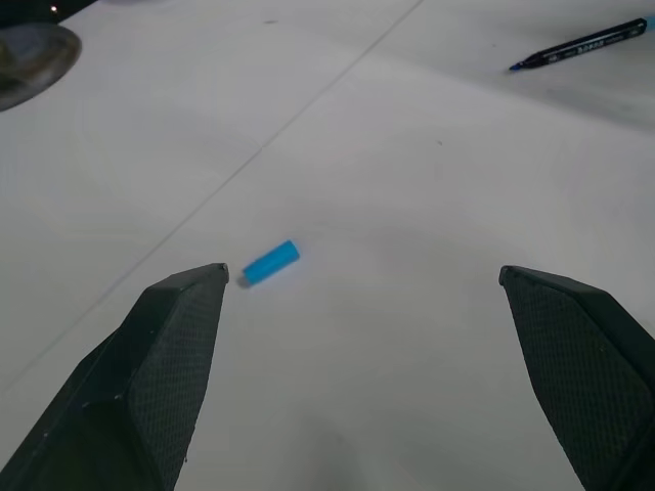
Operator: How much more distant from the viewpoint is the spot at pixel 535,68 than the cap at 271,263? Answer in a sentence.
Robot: The depth of the spot at pixel 535,68 exceeds that of the cap at 271,263 by 6.4 cm.
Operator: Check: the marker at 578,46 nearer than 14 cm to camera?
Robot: no
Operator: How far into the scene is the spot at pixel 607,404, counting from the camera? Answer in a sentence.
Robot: In this image, the depth of the spot at pixel 607,404 is roughly 6.4 cm.
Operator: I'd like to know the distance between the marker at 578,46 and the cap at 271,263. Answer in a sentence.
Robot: The cap at 271,263 lies at a distance from the marker at 578,46 of about 26.8 cm.
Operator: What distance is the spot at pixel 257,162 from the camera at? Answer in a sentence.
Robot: The spot at pixel 257,162 appears at a camera distance of 28.7 cm.
